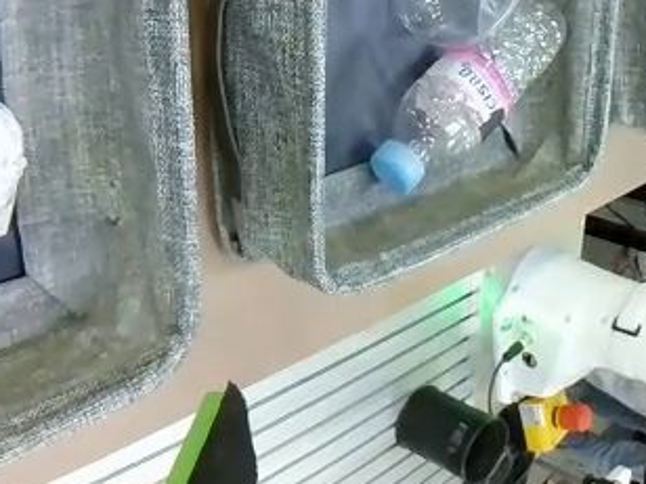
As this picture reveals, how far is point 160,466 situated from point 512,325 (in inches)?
18.36

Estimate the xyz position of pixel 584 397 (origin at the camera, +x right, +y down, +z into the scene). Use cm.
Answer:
(36.4, 22.3, 101.8)

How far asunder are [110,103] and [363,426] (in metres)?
0.574

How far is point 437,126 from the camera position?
0.450m

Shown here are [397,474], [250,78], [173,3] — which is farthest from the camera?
[397,474]

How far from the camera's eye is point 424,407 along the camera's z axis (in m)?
0.839

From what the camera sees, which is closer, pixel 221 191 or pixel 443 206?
pixel 221 191

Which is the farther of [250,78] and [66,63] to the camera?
[250,78]

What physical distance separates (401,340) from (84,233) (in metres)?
0.518

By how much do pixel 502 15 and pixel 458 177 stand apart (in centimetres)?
11.9

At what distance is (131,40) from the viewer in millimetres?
269

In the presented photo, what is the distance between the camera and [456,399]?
0.910 m

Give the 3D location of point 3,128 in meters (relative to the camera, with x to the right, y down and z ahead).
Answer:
(-0.125, -0.042, 0.276)

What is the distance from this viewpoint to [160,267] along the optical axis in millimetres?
303

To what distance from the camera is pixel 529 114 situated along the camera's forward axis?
0.541 metres

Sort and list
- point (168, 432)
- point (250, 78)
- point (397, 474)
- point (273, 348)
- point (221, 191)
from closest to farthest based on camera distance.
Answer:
point (250, 78), point (221, 191), point (273, 348), point (168, 432), point (397, 474)

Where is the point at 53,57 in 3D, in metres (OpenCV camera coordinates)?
(-0.115, -0.076, 0.302)

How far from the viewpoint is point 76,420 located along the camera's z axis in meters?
0.276

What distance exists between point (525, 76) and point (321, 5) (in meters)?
0.217

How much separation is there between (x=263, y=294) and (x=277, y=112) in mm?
142

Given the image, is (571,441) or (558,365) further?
(571,441)

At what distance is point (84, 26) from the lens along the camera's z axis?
0.299 m

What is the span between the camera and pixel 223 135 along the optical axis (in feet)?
1.221
